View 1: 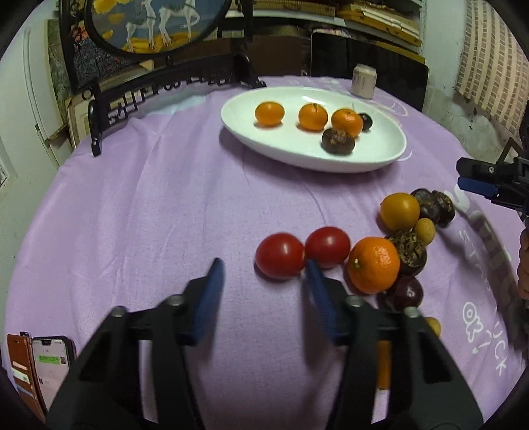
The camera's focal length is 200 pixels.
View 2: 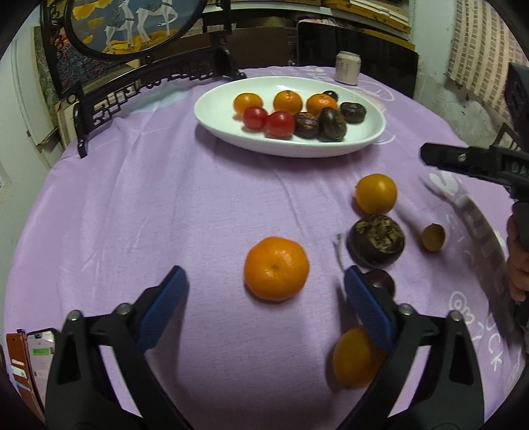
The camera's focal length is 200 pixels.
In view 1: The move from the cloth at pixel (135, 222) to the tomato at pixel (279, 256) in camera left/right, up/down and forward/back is 0.129 m right, 0.016 m down and 0.044 m back.
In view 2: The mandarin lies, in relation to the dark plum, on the left side of it in the image.
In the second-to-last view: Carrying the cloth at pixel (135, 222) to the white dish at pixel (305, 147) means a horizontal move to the right in the frame.
